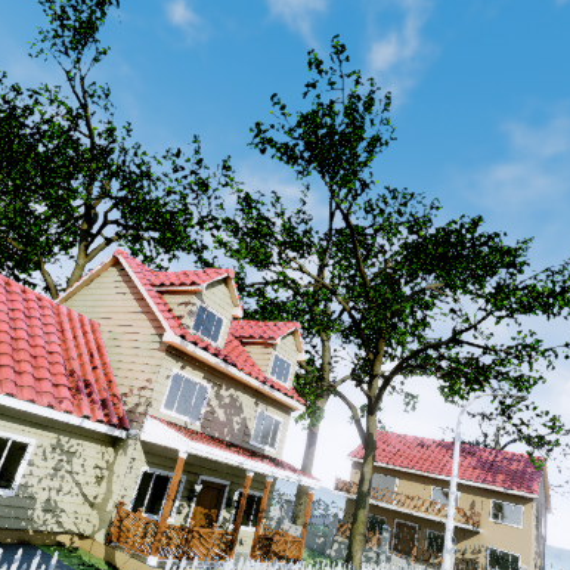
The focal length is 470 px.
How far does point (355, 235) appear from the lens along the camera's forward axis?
22355mm

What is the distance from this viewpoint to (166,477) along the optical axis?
14.3 metres

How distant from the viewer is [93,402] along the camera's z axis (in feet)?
42.8

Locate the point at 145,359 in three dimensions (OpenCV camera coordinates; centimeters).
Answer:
(-446, 241, 1471)

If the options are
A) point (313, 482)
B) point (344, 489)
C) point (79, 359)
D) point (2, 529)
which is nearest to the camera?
point (2, 529)

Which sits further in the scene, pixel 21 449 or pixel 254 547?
pixel 254 547

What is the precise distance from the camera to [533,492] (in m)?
32.1

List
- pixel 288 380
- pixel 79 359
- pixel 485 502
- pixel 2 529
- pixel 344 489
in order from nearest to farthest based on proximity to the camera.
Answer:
pixel 2 529, pixel 79 359, pixel 288 380, pixel 485 502, pixel 344 489

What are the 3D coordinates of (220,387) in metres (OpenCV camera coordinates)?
(-2.31, 3.68, 16.56)

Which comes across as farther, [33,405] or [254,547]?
[254,547]

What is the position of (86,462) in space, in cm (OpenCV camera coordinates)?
(-564, 507, 1294)

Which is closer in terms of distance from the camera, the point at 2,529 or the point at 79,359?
the point at 2,529

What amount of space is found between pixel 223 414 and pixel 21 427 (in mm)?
6935

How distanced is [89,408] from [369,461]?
675 inches

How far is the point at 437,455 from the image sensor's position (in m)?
38.4

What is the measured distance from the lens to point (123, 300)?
54.7 ft

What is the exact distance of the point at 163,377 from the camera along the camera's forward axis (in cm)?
1430

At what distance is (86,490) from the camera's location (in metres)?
12.9

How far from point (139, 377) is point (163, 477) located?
317 centimetres

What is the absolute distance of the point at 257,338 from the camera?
19685 mm

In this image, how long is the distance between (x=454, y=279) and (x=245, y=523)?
17476mm

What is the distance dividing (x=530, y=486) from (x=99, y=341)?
102ft

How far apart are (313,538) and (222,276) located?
19859 mm
